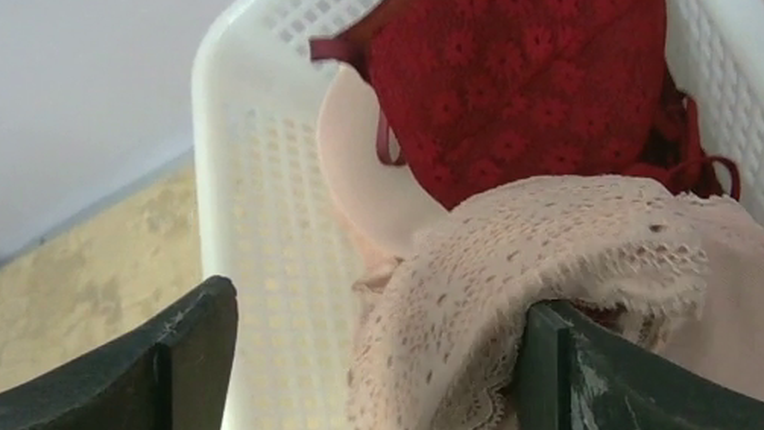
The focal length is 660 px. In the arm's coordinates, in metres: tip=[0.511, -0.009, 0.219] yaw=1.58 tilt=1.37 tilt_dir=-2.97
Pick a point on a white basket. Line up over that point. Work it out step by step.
White basket: at (275, 245)
Where the gripper would land: (647, 397)
Error right in the image ≈ -0.160 m
Error up in the image ≈ 0.088 m
Image right, in the arm's axes = (cos(yaw), sin(yaw)) = (cos(1.58), sin(1.58)) = (-0.009, 1.000)
Image up, in the arm's axes = (-sin(yaw), cos(yaw)) = (-1.000, -0.009)
Move = error right · image right + error up · image up = -0.160 · (-0.009, 1.000) + 0.088 · (-1.000, -0.009) = (-0.087, -0.161) m
New position = tip + move = (0.511, -0.009) + (-0.087, -0.161) = (0.424, -0.170) m
Length of the move = √((-0.087)² + (-0.161)²) = 0.183 m
Lined up to begin with (within 0.02 m)? 0.183 ≥ 0.02, so no
